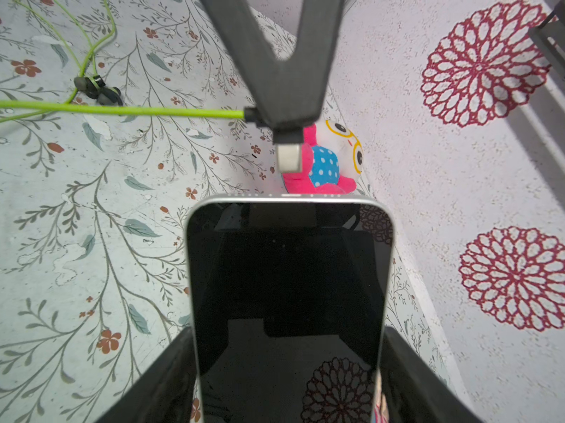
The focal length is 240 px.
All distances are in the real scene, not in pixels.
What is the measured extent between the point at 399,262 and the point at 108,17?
24.70 inches

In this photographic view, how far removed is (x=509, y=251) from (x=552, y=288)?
0.246ft

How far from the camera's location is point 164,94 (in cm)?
31.6

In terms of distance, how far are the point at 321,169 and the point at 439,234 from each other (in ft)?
1.121

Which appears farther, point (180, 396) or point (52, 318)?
point (52, 318)

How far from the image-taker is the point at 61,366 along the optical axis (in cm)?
17.2

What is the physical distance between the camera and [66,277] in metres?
0.191

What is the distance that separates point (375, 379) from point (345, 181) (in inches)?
12.30

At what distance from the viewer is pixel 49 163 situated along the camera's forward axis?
0.212 metres

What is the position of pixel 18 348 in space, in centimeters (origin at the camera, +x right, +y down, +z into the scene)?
(-17.5, 8.5, 16.4)

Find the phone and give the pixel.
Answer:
(288,292)

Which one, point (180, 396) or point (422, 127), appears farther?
point (422, 127)

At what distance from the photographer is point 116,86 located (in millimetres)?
278

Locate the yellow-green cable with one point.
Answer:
(136, 110)

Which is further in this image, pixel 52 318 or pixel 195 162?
pixel 195 162

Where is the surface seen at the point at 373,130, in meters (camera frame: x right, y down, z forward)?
(0.243, -0.200, 0.616)

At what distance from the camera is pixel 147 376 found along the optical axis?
0.071 m

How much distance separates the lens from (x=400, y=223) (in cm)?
57.1

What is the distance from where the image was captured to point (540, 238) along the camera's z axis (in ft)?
1.306
